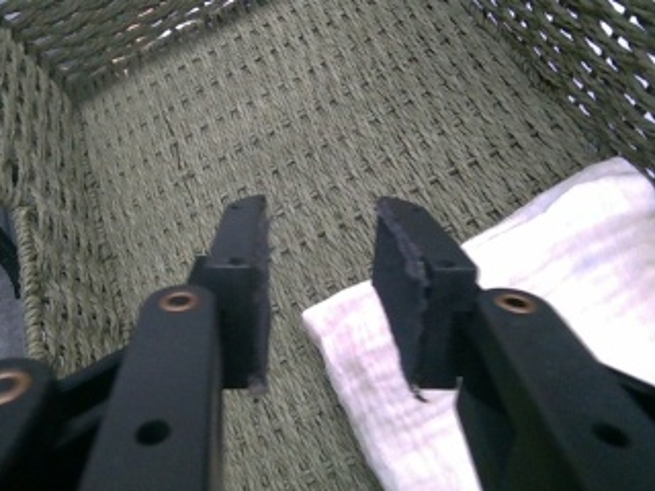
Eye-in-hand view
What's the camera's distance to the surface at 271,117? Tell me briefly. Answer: Relative to the camera, the surface at 271,117 sits at a depth of 26.0 centimetres.
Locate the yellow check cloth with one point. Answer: There isn't a yellow check cloth in this view.
